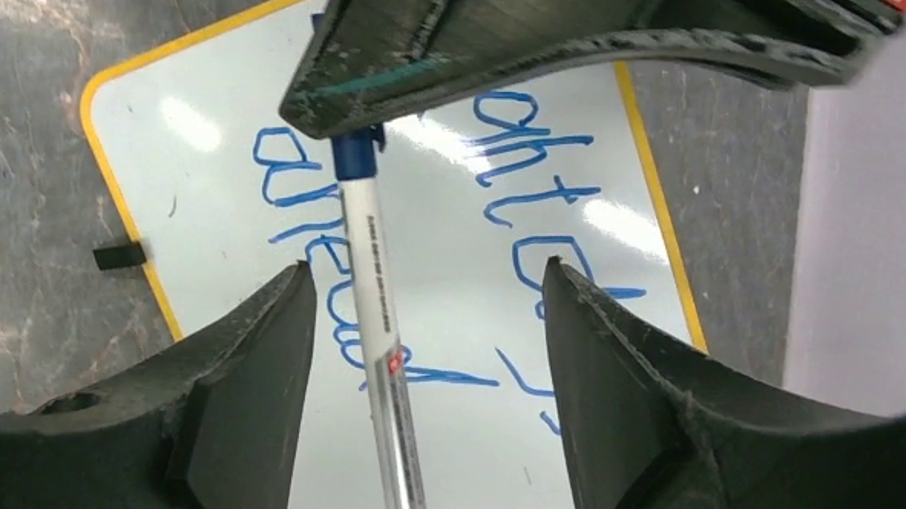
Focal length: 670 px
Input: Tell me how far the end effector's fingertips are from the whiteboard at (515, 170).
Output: approx. 179 millimetres
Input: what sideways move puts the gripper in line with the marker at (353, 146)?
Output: left: 19 millimetres
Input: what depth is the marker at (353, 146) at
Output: approx. 165 millimetres
